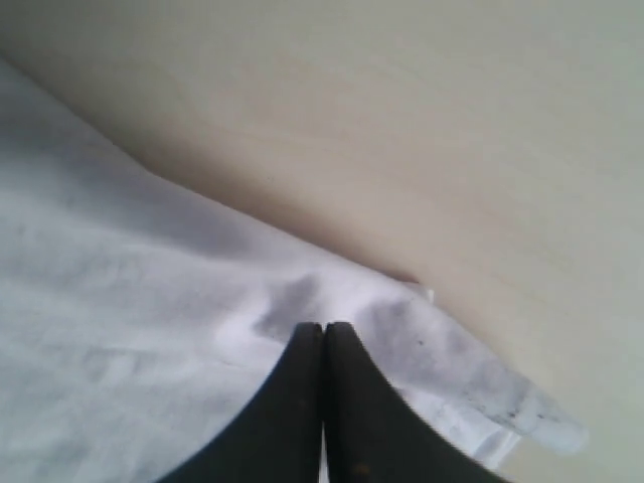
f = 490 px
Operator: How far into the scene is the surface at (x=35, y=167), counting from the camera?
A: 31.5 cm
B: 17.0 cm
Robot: B
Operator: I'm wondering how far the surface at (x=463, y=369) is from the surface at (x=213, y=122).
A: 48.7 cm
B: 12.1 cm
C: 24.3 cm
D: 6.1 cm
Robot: B
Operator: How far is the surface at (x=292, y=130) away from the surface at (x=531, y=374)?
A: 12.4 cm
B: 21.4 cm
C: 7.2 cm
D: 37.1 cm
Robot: A
